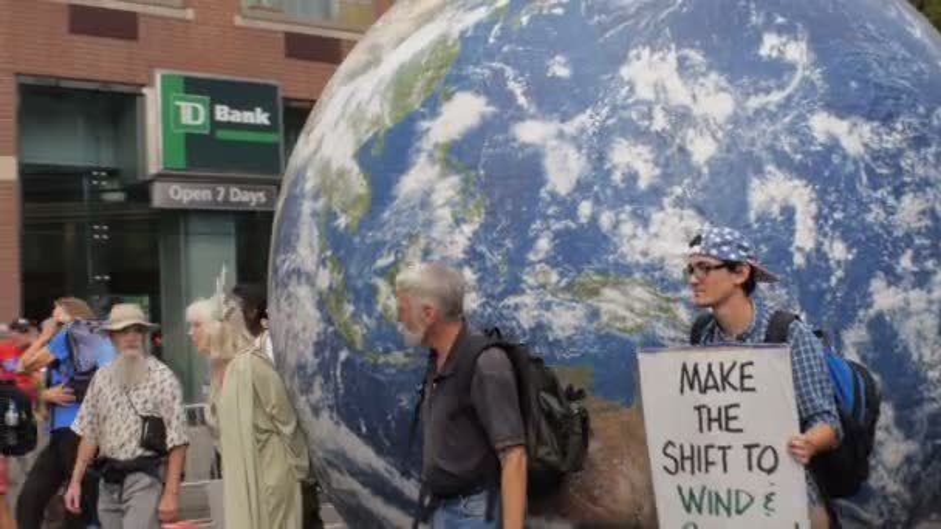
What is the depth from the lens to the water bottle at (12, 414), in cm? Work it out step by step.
Opposite edges: (11, 399), (10, 427)
True size across the line of sight ≈ 14.7 cm
Size in pixels = √((11 − 10)² + (427 − 399)²) = 28 px
Focal length ≈ 1390 px
Distance from the camera = focal length × true size ÷ size in pixels = 1390 × 14.7 ÷ 28 = 729.8 cm
